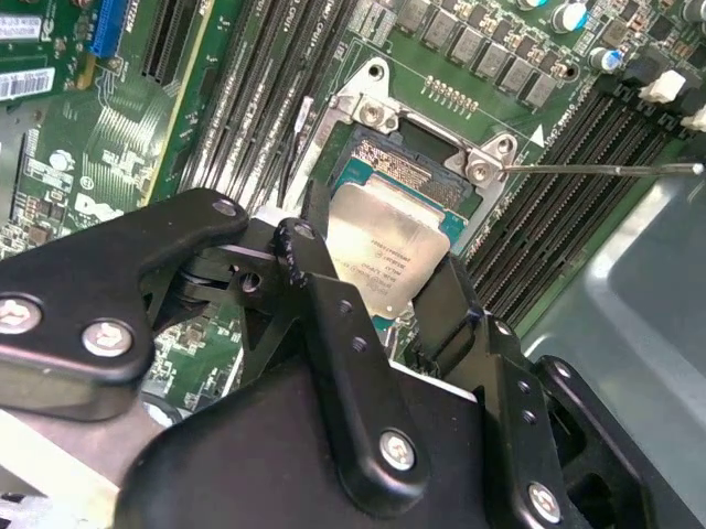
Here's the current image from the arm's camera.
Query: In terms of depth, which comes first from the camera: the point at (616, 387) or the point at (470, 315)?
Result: The point at (470, 315)
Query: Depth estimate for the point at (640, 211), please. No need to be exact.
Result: ~18cm
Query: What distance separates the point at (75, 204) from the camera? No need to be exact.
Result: ~18cm
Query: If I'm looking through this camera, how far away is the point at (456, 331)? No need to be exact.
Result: ~13cm
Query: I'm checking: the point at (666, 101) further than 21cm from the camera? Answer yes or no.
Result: No
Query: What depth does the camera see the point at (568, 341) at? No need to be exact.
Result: ~19cm
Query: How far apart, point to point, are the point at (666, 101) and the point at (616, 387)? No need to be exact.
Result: ~10cm
